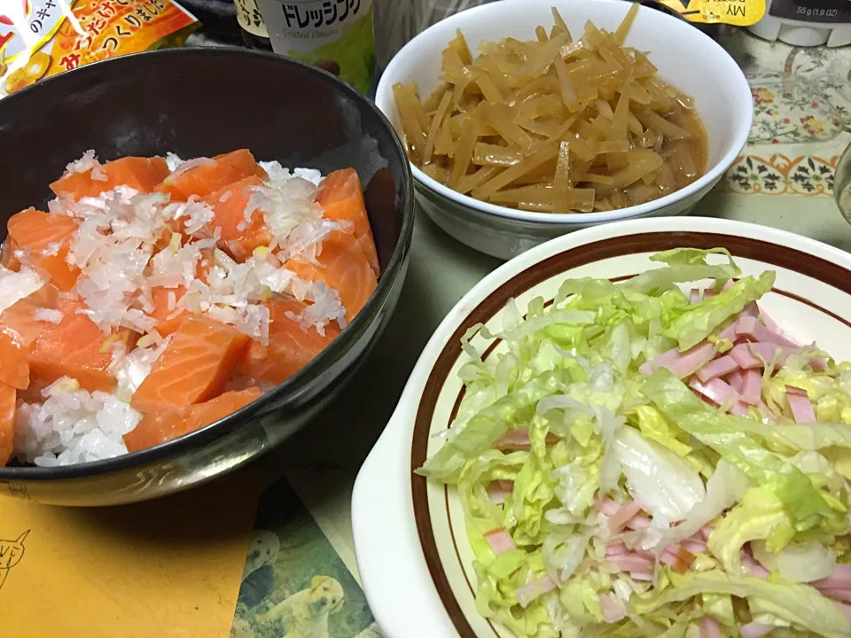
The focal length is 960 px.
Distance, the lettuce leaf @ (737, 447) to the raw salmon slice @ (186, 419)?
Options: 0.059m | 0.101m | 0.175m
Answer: 0.175m
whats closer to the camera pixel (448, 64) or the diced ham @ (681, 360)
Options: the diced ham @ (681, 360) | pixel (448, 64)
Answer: the diced ham @ (681, 360)
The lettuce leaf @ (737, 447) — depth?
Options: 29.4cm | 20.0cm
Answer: 29.4cm
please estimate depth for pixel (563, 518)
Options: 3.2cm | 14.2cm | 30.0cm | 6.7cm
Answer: 30.0cm
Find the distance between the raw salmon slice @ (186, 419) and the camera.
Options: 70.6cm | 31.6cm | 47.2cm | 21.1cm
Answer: 31.6cm
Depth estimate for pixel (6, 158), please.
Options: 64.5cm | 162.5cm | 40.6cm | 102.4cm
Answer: 40.6cm
